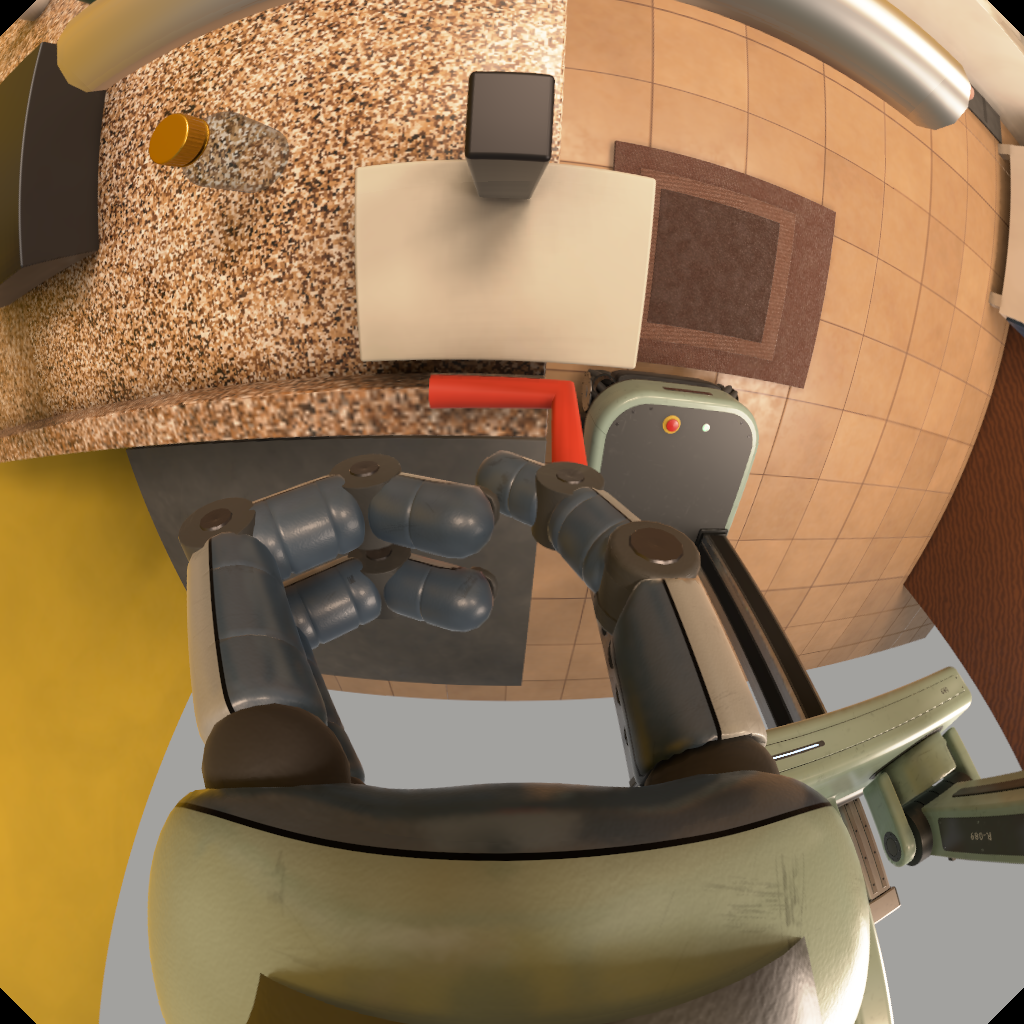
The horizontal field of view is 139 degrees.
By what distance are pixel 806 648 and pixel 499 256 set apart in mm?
2752

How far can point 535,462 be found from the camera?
118 millimetres

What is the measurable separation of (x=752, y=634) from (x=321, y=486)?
1031mm

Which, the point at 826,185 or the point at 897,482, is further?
the point at 897,482

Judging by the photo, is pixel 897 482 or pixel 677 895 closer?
pixel 677 895

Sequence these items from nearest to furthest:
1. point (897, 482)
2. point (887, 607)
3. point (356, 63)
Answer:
point (356, 63) → point (897, 482) → point (887, 607)

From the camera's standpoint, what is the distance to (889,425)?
1.225 metres

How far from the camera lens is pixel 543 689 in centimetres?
203.4

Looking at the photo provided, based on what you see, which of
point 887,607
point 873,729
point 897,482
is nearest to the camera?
point 873,729

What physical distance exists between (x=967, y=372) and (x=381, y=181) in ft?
7.930

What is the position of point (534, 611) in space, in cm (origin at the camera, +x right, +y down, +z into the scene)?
(9.2, 40.8, 169.2)

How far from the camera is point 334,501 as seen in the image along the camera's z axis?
0.079 m

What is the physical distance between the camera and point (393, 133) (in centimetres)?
16.2

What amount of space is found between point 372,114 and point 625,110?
3.513 ft

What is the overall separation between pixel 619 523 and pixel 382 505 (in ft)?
0.167

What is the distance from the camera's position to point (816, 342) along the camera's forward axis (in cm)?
106.8

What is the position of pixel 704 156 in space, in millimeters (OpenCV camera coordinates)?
(528, -975, 777)

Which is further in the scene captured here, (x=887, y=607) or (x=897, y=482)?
(x=887, y=607)

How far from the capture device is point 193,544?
0.202 feet

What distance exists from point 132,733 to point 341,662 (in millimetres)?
900

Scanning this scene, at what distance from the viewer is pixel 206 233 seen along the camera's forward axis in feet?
0.587

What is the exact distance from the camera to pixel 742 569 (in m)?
1.017

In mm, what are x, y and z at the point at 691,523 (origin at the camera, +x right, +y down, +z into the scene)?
(518, 33, 1141)
